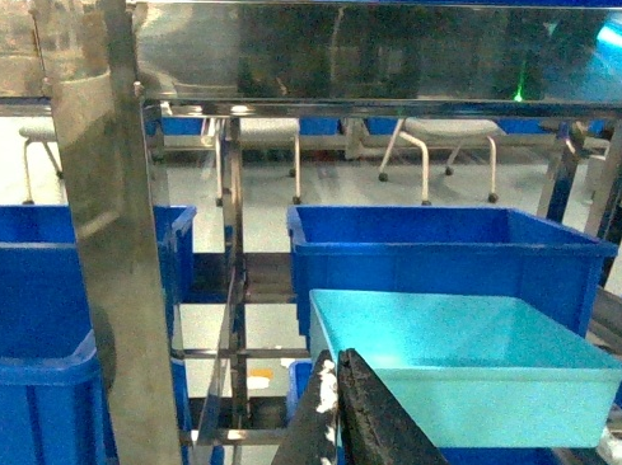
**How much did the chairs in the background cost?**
The photo can't show what the chairs cost, so I can't tell.

**Is pixel 98,40 set back farther from the camera than pixel 420,310? (Y/N)**
N

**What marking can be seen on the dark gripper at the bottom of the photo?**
It has an uneven whitish patch on its dark surface.

**From where this photo was taken, how far away is the steel post at pixel 115,268?**
23.2 centimeters

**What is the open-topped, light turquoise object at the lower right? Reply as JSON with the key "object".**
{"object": "bin"}

**Could you estimate how far pixel 494,214 is from the camera?**
109.7 centimeters

**whether pixel 551,170 is farther from the viewer than pixel 136,261
(Y/N)**
Y

